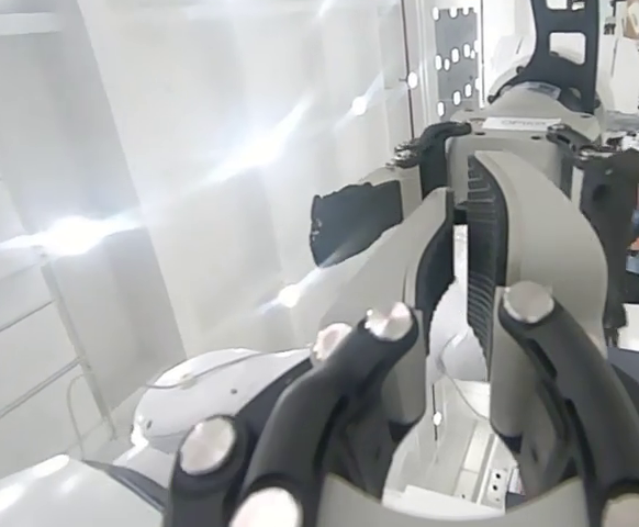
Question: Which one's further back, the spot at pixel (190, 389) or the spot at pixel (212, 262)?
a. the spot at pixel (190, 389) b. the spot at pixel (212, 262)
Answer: b

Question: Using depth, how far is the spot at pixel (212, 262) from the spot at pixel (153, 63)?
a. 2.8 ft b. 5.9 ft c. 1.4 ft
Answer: b

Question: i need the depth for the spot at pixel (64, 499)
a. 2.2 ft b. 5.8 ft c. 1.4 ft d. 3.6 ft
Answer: c

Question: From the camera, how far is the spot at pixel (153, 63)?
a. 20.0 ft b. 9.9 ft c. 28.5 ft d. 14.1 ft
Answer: d

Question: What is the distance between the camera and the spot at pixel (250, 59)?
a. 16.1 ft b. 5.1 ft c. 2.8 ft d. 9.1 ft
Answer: a

